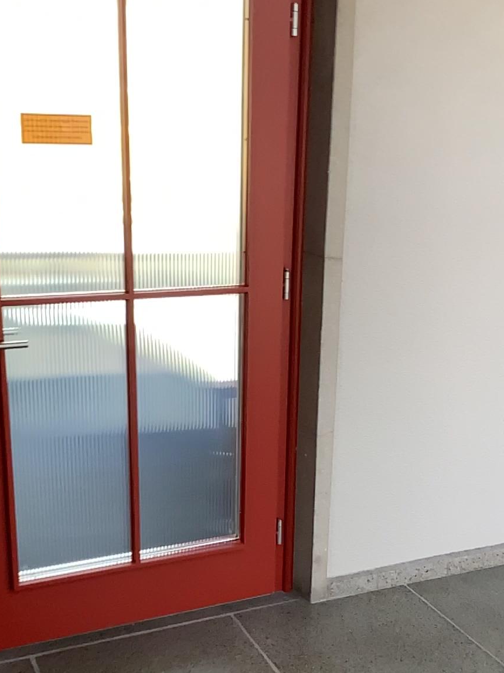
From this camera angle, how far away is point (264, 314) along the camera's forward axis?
301 centimetres

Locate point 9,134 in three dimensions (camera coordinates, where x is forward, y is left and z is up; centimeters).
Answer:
(256, 65, 54)

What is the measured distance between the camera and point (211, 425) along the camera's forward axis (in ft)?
9.87

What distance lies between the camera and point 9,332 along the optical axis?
2690mm

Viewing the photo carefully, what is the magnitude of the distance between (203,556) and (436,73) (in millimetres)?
1735

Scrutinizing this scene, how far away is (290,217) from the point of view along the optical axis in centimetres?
296

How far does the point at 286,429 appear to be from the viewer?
3.12 meters

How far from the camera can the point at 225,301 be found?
9.64 ft

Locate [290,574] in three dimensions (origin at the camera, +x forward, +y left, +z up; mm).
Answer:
(3238, -137, -834)

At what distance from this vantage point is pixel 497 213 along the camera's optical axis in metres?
3.23

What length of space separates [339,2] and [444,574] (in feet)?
6.58

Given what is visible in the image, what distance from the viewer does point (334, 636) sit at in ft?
9.88

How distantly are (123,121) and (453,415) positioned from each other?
1.55m

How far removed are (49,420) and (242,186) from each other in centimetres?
91

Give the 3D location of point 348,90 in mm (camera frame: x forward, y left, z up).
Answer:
(2880, -289, 736)

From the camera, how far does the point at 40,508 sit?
286 centimetres
